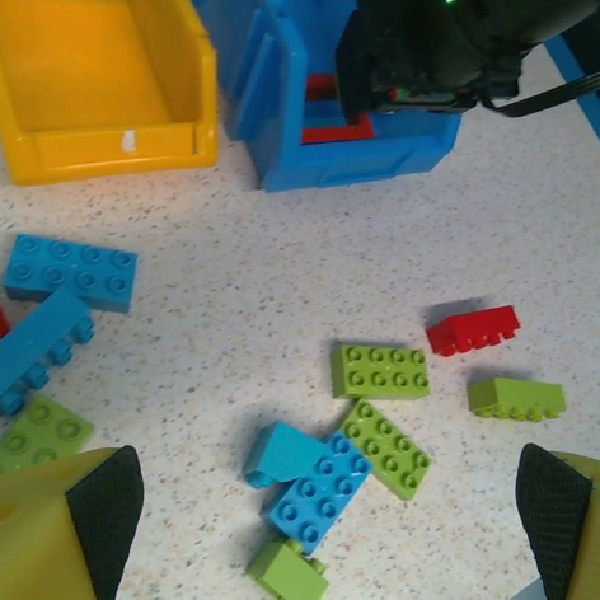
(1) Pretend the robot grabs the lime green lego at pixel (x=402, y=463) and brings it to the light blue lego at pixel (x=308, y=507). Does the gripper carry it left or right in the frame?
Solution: Left.
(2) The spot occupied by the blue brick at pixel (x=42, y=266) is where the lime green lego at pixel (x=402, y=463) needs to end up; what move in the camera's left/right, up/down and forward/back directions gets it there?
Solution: Left 7.9 inches; up 4.8 inches; back 1.9 inches.
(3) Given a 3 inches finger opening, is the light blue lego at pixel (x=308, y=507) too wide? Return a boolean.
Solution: False
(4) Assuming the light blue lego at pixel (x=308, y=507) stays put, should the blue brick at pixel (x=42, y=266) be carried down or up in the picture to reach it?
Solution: Down.
